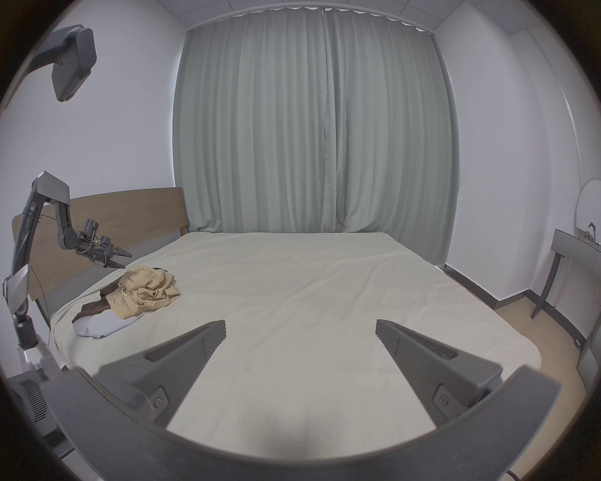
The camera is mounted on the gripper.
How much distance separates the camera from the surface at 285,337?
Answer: Approximately 0.396 metres.
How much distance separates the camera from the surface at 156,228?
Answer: Approximately 1.068 metres.
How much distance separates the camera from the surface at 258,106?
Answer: Approximately 1.147 metres.
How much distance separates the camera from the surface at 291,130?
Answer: Approximately 1.216 metres.
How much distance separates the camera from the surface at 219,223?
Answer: Approximately 1.510 metres.
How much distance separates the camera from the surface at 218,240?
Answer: Approximately 1.237 metres.
